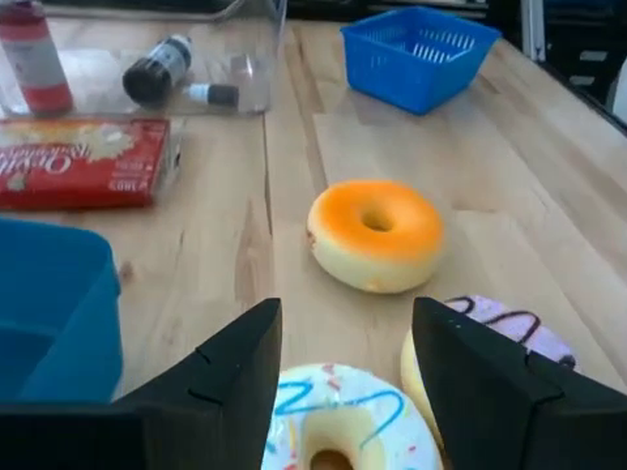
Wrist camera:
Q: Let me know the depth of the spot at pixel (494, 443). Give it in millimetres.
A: 69 mm.
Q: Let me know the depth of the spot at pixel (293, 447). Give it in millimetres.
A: 151 mm.
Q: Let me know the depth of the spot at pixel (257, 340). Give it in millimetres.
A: 78 mm.
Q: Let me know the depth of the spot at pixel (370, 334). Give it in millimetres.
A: 222 mm.
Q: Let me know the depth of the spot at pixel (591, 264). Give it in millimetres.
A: 280 mm.
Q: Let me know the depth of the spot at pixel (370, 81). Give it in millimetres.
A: 424 mm.
